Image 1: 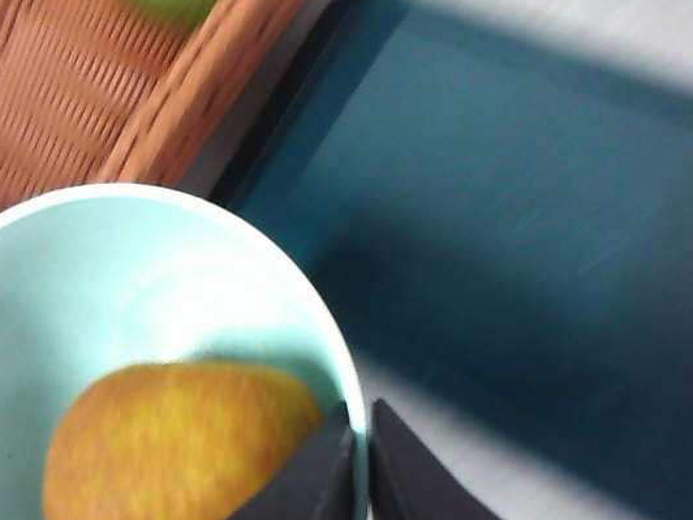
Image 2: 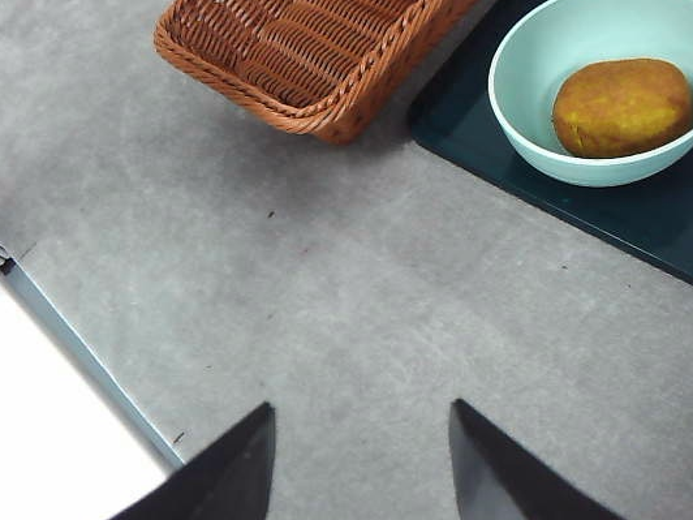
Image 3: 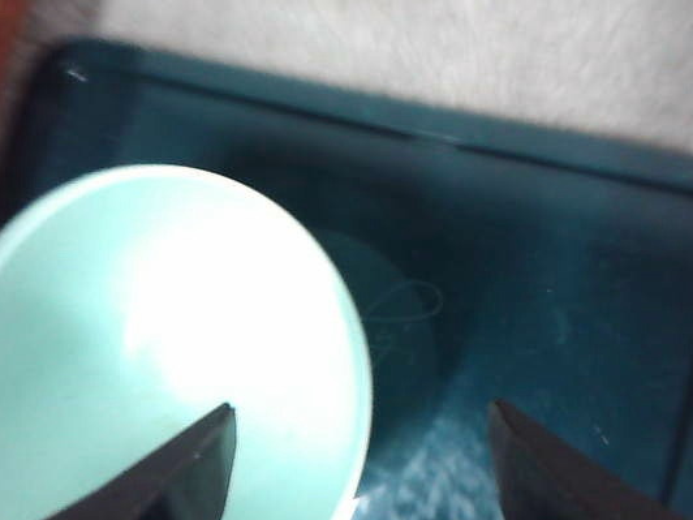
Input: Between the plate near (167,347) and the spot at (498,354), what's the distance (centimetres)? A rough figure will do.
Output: 11
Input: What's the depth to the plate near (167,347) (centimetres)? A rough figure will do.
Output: 20
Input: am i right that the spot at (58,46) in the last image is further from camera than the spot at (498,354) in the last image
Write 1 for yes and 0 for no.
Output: 1
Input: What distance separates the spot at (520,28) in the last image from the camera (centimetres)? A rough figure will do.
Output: 19
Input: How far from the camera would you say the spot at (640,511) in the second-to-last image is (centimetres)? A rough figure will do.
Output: 26
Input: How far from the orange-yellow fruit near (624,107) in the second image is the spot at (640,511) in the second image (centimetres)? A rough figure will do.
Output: 20
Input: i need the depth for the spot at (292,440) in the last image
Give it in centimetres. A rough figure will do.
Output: 19
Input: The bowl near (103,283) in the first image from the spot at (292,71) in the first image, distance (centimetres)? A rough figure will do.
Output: 17
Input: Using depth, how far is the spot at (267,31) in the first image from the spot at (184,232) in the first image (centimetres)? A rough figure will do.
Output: 19
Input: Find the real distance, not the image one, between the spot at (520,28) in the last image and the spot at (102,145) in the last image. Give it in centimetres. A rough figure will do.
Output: 15
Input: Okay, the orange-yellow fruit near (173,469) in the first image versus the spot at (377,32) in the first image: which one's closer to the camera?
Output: orange-yellow fruit near (173,469) in the first image
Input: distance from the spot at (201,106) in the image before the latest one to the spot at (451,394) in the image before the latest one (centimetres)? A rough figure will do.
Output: 31
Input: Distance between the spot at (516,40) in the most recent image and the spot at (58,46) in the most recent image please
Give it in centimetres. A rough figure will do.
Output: 17
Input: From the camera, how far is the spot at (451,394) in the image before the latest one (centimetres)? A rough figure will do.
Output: 32
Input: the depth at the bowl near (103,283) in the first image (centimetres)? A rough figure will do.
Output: 15
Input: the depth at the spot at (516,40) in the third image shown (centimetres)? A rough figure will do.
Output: 19
